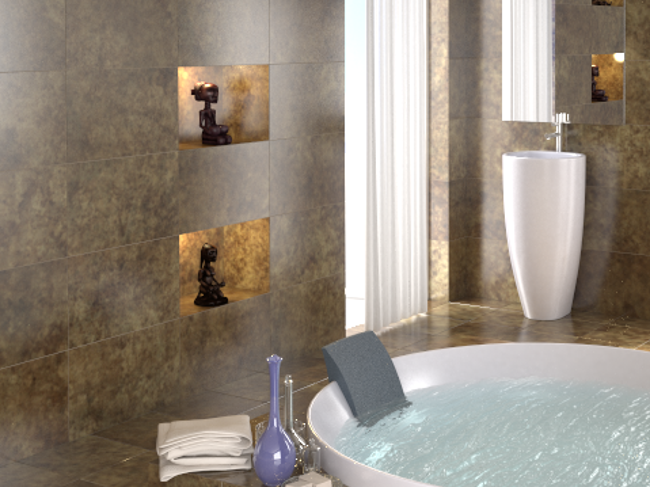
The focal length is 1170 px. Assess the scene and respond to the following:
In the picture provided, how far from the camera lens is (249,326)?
557 cm

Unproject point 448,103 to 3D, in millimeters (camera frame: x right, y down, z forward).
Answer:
(714, -808, 6754)

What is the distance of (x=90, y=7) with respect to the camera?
4.61 m

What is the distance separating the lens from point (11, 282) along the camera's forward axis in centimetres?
450

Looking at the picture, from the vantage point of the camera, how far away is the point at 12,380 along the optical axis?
15.0ft

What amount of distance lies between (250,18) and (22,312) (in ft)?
5.47

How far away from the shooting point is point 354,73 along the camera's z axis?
23.0ft

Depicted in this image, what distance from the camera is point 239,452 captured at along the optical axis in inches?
161

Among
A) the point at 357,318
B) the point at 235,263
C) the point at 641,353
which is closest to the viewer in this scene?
the point at 641,353

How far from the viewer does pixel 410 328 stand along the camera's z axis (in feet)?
20.9

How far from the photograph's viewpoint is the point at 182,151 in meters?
5.10

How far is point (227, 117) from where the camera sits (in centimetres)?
567

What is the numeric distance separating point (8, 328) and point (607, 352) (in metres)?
2.43

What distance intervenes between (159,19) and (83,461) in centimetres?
175

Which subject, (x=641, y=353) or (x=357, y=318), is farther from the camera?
(x=357, y=318)

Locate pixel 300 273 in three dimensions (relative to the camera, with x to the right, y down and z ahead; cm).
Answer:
(-11, 13, 583)

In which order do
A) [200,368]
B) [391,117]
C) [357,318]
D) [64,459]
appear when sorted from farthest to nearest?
[357,318]
[391,117]
[200,368]
[64,459]

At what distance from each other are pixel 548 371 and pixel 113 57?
226cm

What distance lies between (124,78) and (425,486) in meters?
2.11

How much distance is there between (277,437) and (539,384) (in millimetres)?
1534

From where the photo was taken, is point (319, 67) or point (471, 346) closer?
point (471, 346)

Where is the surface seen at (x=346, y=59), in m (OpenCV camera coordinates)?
(0.13, -1.11, 7.02)

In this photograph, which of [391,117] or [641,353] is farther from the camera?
[391,117]
